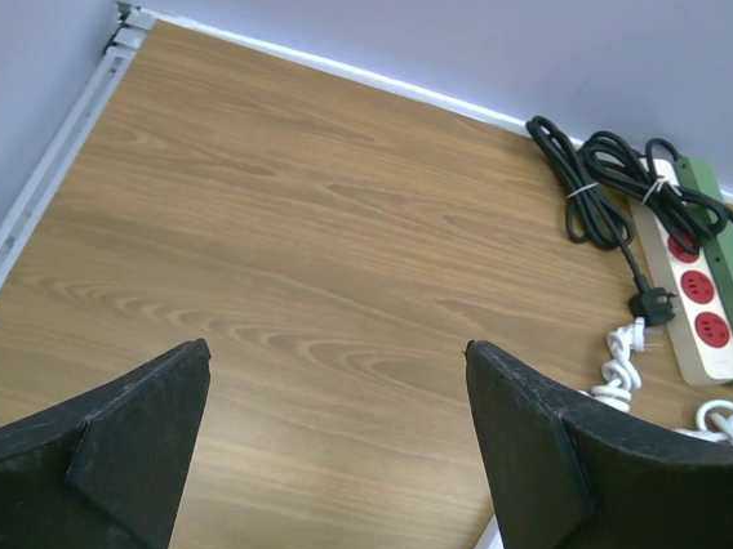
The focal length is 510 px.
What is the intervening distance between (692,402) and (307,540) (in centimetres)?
38.3

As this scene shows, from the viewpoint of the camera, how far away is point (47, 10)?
453mm

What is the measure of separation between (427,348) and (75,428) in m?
0.386

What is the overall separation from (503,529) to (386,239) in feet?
1.262

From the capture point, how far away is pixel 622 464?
2.53 inches

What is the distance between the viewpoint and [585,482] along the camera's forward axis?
7.5 centimetres

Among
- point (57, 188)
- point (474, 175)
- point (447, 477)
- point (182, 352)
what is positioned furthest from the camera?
point (474, 175)

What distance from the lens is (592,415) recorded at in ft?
0.287

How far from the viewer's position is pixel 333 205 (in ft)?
1.619

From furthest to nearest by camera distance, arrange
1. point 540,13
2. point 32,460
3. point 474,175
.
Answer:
point 474,175, point 540,13, point 32,460

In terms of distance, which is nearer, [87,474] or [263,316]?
[87,474]

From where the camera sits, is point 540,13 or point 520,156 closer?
point 540,13

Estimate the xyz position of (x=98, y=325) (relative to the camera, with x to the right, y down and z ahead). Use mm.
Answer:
(-217, 41, 402)

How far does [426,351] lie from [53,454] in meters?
0.391

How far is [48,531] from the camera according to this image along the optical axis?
0.072 meters

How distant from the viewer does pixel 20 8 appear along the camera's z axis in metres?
0.421

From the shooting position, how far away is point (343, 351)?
43.4 cm

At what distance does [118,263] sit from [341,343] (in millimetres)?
203

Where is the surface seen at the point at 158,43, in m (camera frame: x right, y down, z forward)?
(-0.220, -0.244, 0.534)

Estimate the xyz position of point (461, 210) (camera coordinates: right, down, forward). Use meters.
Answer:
(0.096, -0.065, 0.521)

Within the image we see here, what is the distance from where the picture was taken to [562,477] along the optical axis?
83 millimetres

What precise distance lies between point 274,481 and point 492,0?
465 millimetres

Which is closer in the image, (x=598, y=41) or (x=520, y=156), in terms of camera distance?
(x=598, y=41)
